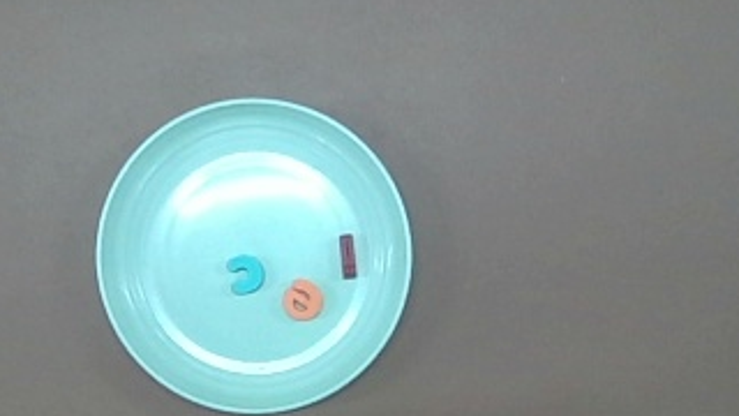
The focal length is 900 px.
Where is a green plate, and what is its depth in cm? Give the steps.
Position in the image: (264, 181)
Edges: (98, 256), (412, 256)
Apparent size = 412 − 98 = 314 px
Actual size ≈ 19.7 cm
Depth = focal length × actual size / apparent size = 900 × 19.7 / 314 = 56.5 cm
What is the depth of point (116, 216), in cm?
56.1
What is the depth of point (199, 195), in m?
0.574
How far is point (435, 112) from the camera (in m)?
0.581
